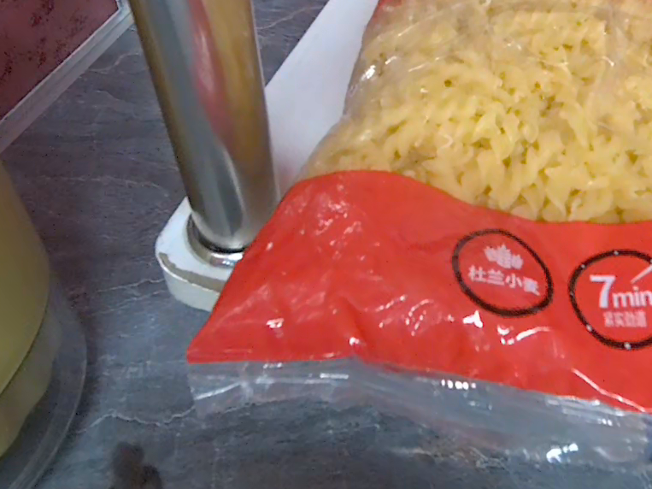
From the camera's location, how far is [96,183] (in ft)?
0.963

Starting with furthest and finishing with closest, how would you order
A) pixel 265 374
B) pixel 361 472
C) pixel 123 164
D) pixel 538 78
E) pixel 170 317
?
pixel 123 164 > pixel 170 317 > pixel 361 472 > pixel 538 78 > pixel 265 374

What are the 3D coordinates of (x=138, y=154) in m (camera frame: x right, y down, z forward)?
(-0.087, -0.043, 0.305)

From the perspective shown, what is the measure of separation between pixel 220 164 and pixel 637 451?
11.3 cm

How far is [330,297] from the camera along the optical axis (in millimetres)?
120

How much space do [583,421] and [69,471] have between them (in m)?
0.168

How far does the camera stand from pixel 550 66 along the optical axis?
0.499 ft

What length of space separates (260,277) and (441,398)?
0.043m

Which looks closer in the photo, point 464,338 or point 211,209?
point 464,338

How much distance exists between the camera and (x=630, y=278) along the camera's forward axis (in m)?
0.114

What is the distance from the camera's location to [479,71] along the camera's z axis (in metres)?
0.151

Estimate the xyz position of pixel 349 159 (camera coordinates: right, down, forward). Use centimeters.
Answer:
(0.6, -2.0, 14.1)

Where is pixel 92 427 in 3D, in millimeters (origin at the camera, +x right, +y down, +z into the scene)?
(-73, 54, 222)

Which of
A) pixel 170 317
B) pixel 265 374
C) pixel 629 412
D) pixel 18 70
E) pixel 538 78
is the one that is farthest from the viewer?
pixel 18 70

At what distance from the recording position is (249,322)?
12.4cm

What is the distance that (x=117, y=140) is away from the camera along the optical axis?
312 mm

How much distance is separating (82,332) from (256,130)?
0.113 meters

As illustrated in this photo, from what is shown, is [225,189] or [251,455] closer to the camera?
[225,189]

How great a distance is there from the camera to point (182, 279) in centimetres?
17.9

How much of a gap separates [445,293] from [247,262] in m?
0.043

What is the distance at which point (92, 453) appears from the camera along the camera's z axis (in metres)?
0.216
